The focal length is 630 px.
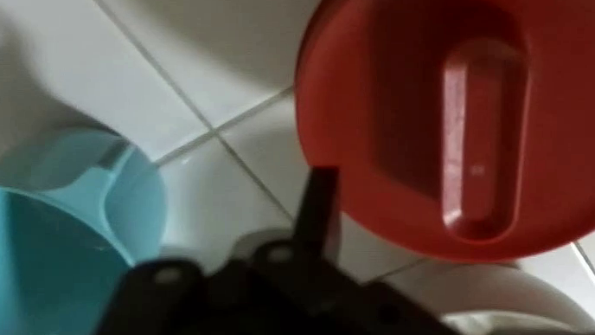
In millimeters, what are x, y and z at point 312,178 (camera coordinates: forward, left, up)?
(150, -4, -3)

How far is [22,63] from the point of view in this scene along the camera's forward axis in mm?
288

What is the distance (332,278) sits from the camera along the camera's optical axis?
108 millimetres

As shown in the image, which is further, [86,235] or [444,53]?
[86,235]

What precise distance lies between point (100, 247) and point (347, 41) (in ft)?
0.648

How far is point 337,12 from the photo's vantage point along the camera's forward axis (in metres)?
0.178

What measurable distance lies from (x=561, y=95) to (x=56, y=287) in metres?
0.248

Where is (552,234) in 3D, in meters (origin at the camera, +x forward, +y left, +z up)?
(0.201, -0.084, -0.022)

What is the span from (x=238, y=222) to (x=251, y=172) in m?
0.032

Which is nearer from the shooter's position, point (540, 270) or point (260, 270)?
point (260, 270)

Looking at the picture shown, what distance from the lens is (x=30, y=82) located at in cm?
29.4

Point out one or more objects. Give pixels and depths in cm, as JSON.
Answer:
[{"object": "raised ridge", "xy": [485, 143], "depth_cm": 18.2}]

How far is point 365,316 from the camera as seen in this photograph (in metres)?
0.092

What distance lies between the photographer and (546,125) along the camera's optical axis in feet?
0.584

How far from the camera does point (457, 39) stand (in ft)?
0.549

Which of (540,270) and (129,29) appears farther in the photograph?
(540,270)

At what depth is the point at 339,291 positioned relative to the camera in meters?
0.100

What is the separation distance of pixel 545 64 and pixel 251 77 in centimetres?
13.4
